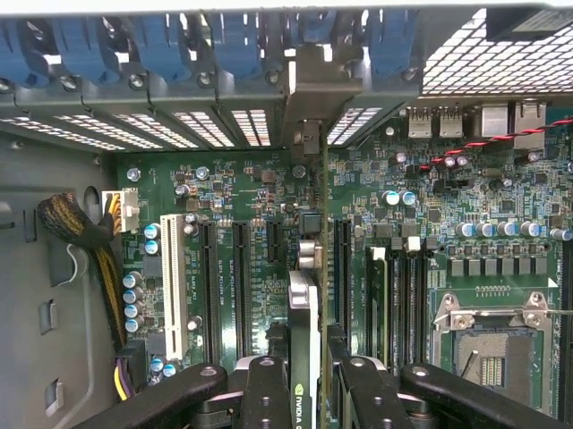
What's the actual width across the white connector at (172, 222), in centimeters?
roughly 1.3cm
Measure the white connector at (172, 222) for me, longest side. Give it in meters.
roughly 0.085m
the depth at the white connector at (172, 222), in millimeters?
roughly 202mm
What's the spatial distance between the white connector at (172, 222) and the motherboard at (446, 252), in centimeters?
roughly 16.7cm
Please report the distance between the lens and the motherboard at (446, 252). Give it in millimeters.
roughly 218mm
